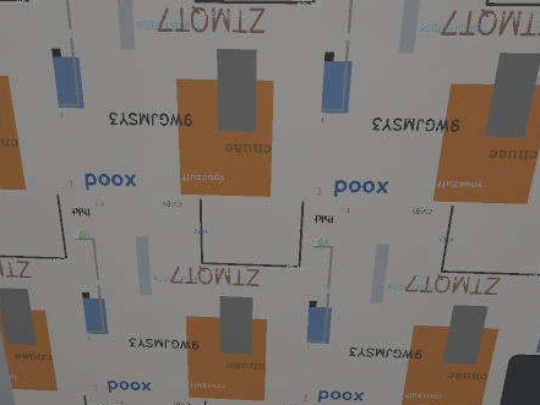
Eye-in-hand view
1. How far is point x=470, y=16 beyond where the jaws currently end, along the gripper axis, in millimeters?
85mm
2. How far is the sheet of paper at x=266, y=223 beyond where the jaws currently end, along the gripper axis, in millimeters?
87mm
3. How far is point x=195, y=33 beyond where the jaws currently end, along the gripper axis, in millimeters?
85mm
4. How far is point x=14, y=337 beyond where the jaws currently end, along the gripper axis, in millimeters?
88mm
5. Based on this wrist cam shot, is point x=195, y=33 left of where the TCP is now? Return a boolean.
true
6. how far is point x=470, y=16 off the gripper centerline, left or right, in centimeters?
right: 6.5cm
